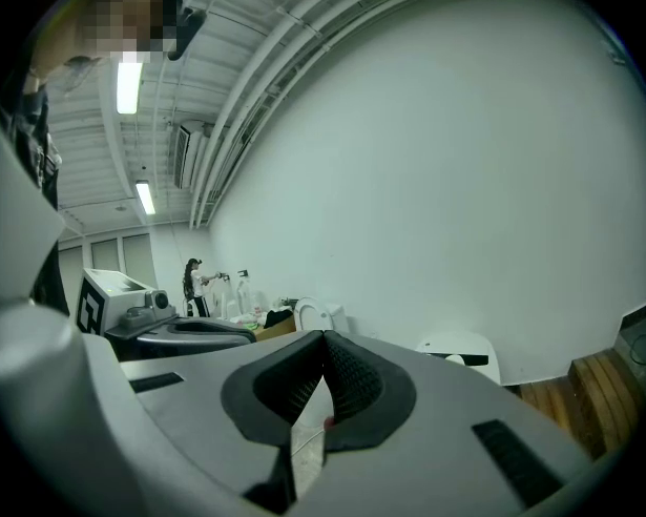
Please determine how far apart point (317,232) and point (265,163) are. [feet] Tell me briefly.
About 3.8ft.
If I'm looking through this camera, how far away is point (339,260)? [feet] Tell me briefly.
The camera is 3.9ft from point (339,260).
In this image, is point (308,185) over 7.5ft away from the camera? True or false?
false
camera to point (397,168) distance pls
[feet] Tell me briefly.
Depth: 2.6ft.
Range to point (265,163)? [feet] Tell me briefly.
I'd estimate 5.4ft.
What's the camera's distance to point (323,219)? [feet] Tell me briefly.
Maybe 4.0ft.
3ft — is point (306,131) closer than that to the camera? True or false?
false
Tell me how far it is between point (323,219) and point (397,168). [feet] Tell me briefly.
Close to 2.1ft.
